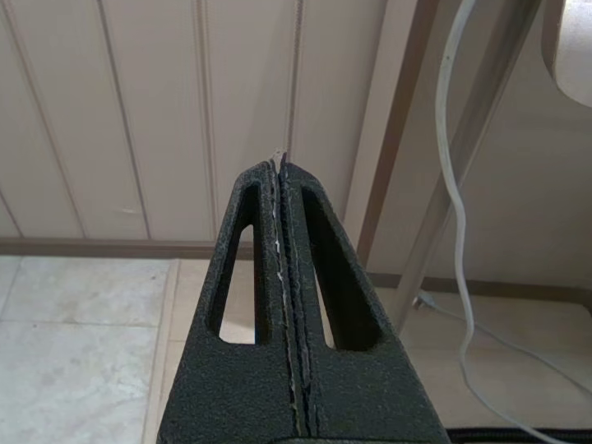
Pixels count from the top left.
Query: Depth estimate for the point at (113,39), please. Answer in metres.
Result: 0.659 metres
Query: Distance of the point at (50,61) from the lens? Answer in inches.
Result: 26.6 inches
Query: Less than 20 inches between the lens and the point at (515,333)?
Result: nope
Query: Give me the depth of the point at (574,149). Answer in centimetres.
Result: 76.2 centimetres
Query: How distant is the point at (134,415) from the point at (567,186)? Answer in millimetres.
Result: 724 millimetres
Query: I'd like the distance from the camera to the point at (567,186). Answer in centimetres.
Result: 81.8 centimetres
